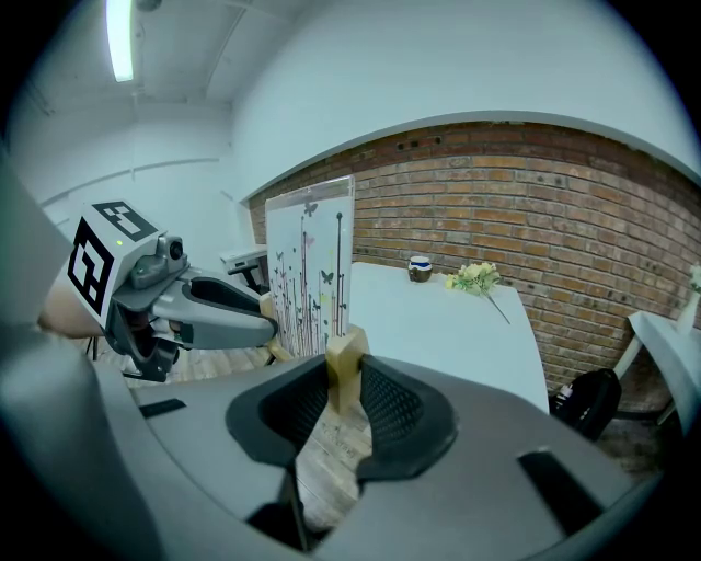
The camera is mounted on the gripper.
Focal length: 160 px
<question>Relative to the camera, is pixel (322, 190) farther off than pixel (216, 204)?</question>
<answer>no</answer>
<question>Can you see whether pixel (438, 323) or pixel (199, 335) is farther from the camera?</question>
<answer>pixel (438, 323)</answer>
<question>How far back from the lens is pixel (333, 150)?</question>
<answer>86.8 centimetres</answer>
